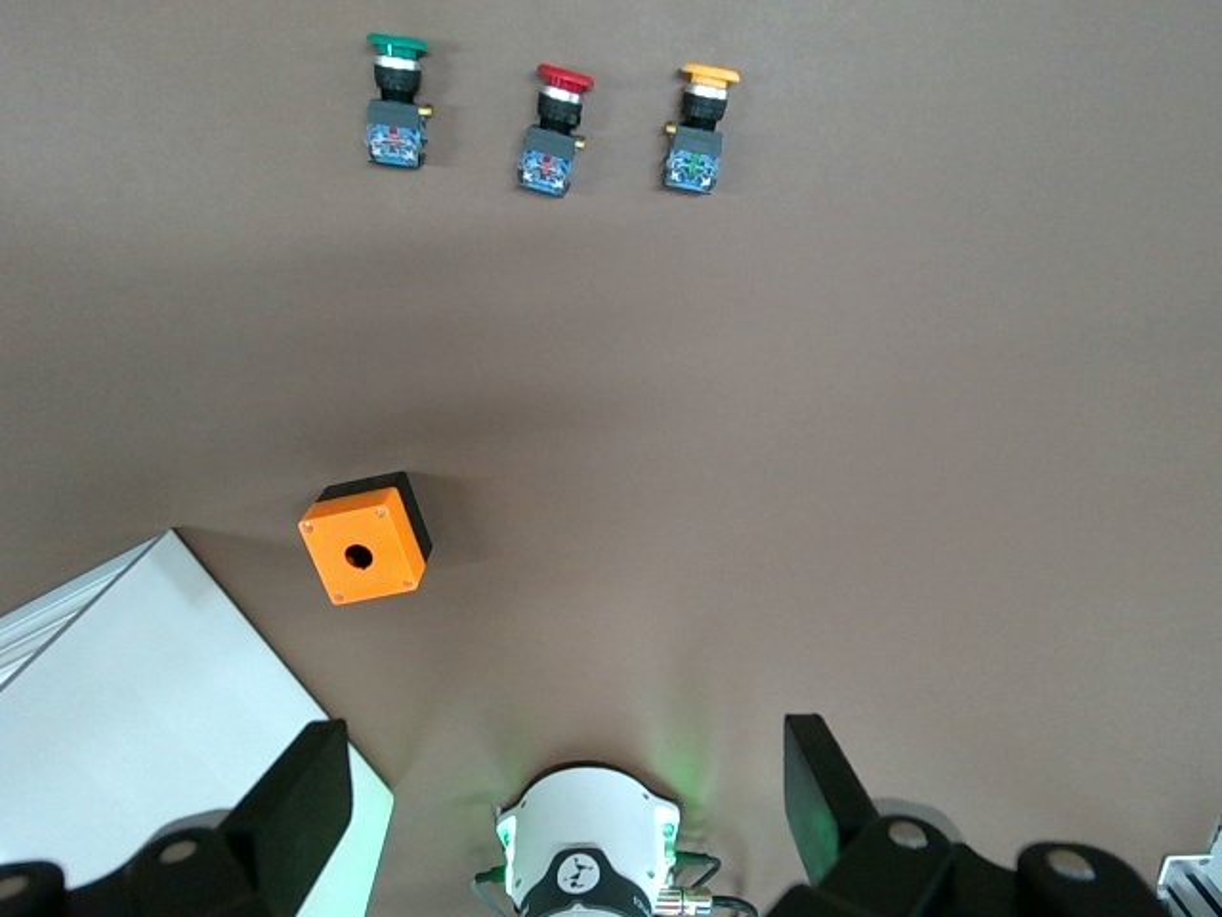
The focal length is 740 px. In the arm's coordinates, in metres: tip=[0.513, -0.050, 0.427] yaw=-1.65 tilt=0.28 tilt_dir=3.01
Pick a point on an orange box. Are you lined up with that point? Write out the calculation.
Orange box: at (367, 535)
Spot straight below the gripper: (603, 320)
Gap right in the image ≈ -0.180 m
Gap up in the image ≈ -0.150 m
Image right, in the arm's axes = (cos(yaw), sin(yaw)) = (cos(-1.65), sin(-1.65)) = (-0.079, -0.997)
Image up, in the arm's axes = (-sin(yaw), cos(yaw)) = (0.997, -0.079)
Move = gap right × image right + gap up × image up = -0.180 × (-0.079, -0.997) + (-0.150) × (0.997, -0.079) = (-0.135, 0.191) m
New position = tip + move = (0.513, -0.050) + (-0.135, 0.191) = (0.378, 0.141) m
Length of the move = √((-0.135)² + 0.191²) = 0.234 m
Lined up (within 0.02 m)? 0.234 ≥ 0.02, so no
